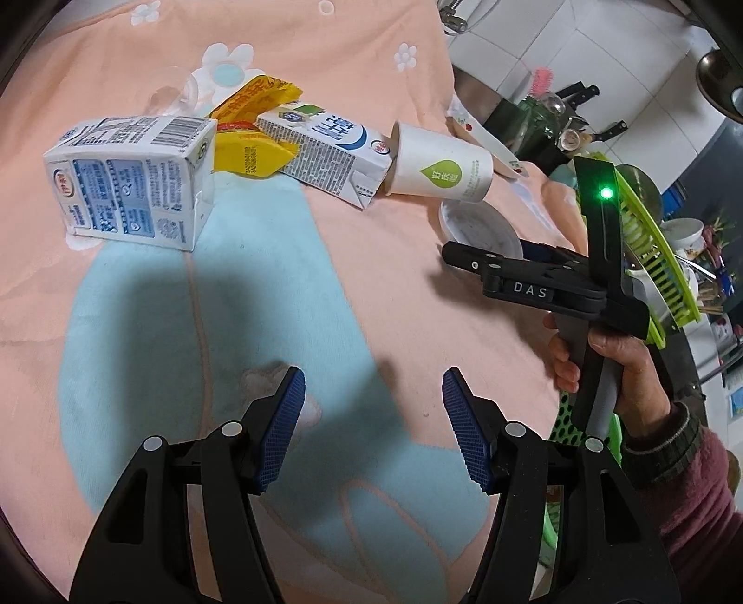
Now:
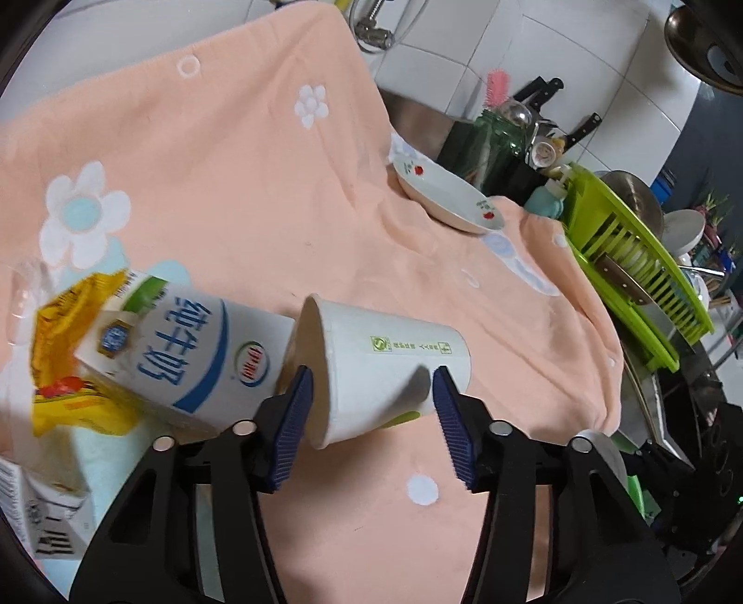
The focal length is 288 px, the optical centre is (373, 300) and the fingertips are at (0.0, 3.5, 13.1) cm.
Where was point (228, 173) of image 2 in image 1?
[340, 83]
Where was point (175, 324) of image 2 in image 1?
[333, 123]
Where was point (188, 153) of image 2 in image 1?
[316, 62]
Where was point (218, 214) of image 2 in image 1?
[331, 104]
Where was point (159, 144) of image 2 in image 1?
[297, 51]
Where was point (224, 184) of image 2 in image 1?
[337, 89]
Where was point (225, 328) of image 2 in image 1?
[364, 132]
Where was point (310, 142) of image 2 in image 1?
[399, 80]
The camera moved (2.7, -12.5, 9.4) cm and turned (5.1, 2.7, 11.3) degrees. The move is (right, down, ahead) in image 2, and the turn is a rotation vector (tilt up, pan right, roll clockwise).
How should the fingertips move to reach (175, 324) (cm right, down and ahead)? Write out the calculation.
Same point in image 1: (333, 123)
Lens distortion: too large to triangulate
Estimated depth ≈ 11.2 cm
Right of the camera ≈ -9.4 cm
Down from the camera ≈ 1.2 cm
Offset = (right, down, depth) − fingertips = (-9.4, 1.2, 11.2) − (0.0, 3.5, 13.1) = (-9.4, -2.3, -1.9) cm
Between the fingers? no
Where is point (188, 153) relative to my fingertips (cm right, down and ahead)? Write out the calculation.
Same point in image 1: (316, 62)
Lens distortion: too large to triangulate
Estimated depth ≈ 19.5 cm
Right of the camera ≈ -16.8 cm
Down from the camera ≈ -13.3 cm
Offset = (right, down, depth) − fingertips = (-16.8, -13.3, 19.5) − (0.0, 3.5, 13.1) = (-16.8, -16.8, 6.4) cm
Between the fingers? no
